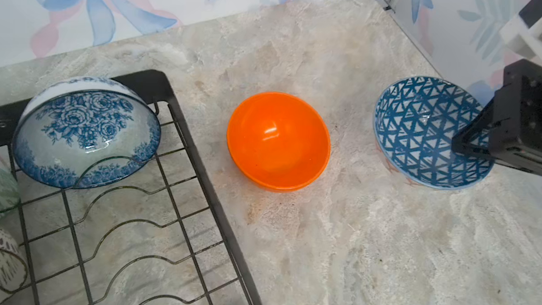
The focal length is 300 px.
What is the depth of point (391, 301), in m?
0.32
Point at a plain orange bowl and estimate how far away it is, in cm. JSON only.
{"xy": [278, 142], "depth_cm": 35.4}
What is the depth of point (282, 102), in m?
0.35
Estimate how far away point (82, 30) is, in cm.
40.4
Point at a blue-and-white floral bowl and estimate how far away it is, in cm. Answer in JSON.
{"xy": [86, 133], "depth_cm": 31.5}
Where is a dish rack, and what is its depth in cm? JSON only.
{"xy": [222, 221], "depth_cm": 28.1}
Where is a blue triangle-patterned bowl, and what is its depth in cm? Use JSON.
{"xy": [424, 130], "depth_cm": 33.4}
